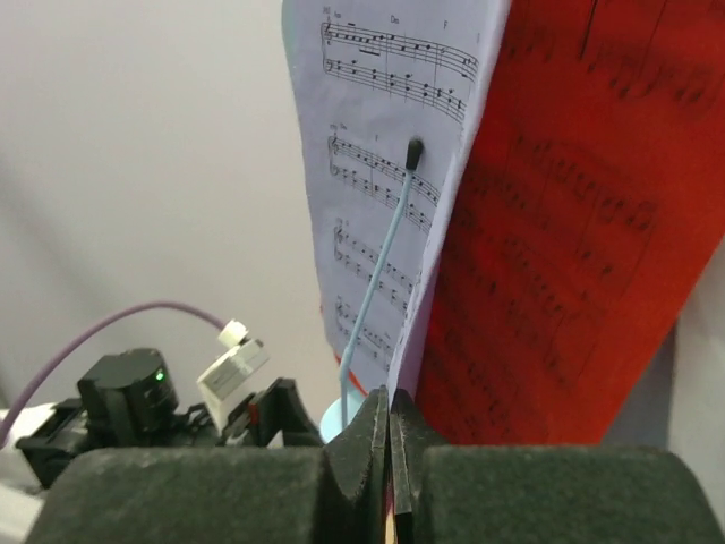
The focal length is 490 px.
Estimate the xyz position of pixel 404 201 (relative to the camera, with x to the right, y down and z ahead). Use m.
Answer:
(0.019, -0.031, 0.217)

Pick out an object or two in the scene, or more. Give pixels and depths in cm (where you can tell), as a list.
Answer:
- printed sheet music [377,136]: 22.3 cm
- thin blue wire [374,278]

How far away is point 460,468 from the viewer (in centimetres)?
4.0

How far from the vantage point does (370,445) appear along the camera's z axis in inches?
3.62

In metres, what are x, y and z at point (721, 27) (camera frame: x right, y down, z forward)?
(0.079, -0.054, 0.102)

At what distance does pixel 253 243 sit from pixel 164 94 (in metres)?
0.217

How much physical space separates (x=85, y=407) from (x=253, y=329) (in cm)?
34.7

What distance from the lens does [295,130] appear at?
0.645 meters

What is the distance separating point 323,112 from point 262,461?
241 millimetres

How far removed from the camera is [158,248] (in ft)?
2.293

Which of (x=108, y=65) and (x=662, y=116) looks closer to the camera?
(x=662, y=116)

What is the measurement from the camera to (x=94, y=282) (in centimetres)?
71.2

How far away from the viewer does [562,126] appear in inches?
5.73

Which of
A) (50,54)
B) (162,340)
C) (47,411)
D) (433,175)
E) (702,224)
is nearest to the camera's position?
(702,224)

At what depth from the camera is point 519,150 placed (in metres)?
0.163

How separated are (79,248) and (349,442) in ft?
2.320

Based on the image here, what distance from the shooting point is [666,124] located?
0.117m

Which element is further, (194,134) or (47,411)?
(194,134)
